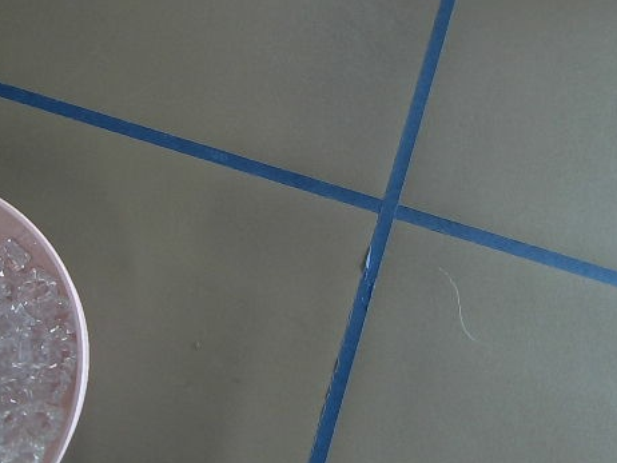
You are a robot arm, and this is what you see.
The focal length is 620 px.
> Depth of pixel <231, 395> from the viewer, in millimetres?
That's 395 mm.
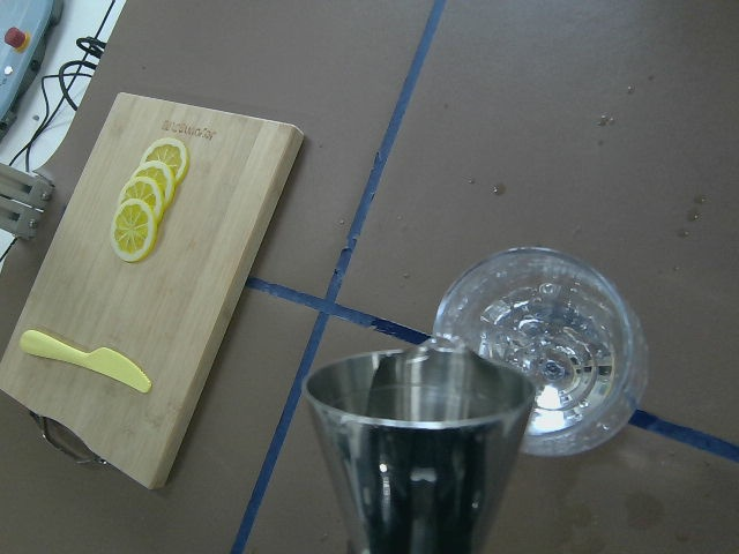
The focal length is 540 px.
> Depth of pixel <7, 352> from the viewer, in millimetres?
That's 540 mm.
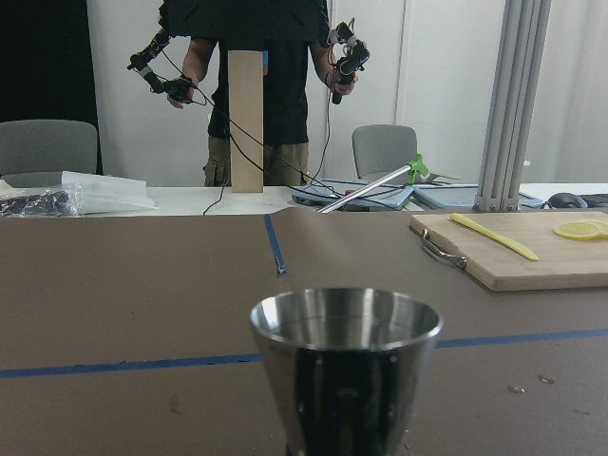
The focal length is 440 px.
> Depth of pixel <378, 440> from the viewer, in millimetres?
That's 175 mm.
